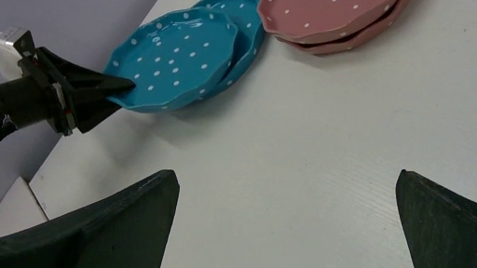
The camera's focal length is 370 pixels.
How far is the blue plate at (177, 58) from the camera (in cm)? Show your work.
Real span ≈ 16.3 cm
Edge pixels: (132, 80), (237, 30)
Span in the image = √((237 - 132)² + (80 - 30)²) = 116 px
Depth = focal length × real span / span in the image = 370 × 16.3 / 116 = 52.0 cm
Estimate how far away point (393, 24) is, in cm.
39.1
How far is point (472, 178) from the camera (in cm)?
28.4
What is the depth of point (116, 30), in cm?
72.6
